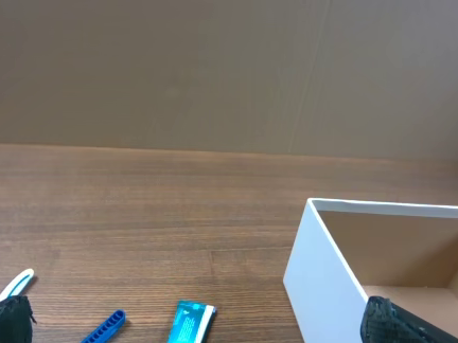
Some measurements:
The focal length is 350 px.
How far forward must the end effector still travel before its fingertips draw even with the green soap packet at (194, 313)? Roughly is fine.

151 millimeters

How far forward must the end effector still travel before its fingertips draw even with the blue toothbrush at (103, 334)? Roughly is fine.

123 millimeters

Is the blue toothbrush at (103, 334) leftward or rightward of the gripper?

Left

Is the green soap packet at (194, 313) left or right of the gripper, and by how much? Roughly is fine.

Left 3 millimeters

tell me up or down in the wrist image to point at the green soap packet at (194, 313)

Down

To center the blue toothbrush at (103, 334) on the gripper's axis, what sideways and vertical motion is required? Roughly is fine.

Left 75 millimeters / down 148 millimeters

